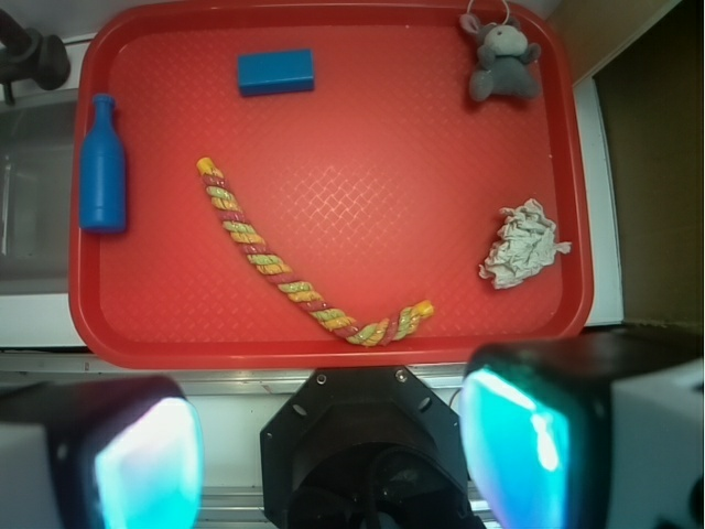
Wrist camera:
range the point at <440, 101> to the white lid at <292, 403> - Not in this picture.
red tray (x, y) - <332, 345>
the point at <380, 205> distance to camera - 288 millimetres.
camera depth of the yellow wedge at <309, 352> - No yellow wedge in this image.
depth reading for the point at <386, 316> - 282 millimetres.
